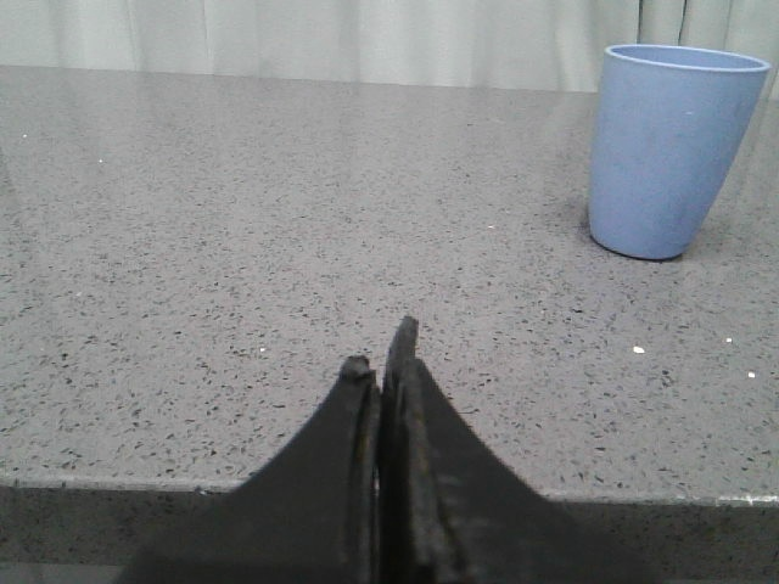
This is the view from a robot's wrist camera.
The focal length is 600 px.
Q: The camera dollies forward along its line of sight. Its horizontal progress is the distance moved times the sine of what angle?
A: approx. 60°
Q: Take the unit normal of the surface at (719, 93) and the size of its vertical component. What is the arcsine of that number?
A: approx. 6°
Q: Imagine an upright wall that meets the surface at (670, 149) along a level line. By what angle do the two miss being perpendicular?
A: approx. 82°
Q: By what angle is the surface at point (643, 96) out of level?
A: approx. 84°
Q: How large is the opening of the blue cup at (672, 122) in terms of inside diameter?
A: approx. 8 cm
